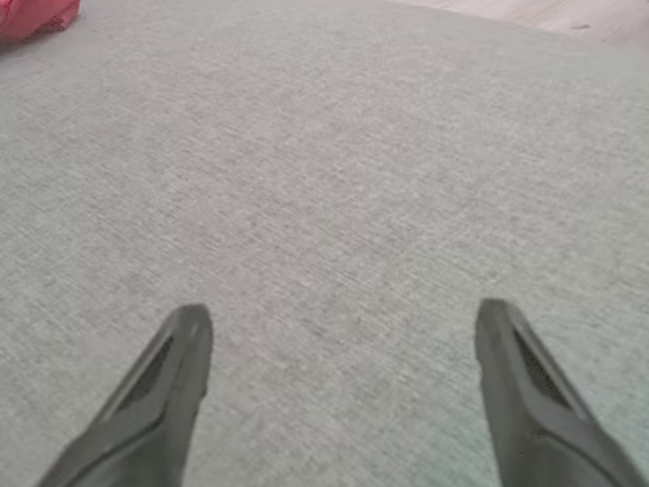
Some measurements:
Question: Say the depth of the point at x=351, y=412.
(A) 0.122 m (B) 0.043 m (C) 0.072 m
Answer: A

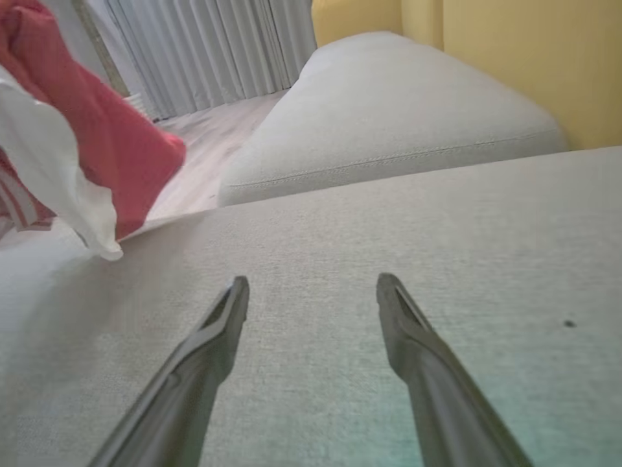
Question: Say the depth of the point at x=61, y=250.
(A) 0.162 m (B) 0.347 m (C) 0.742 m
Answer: B

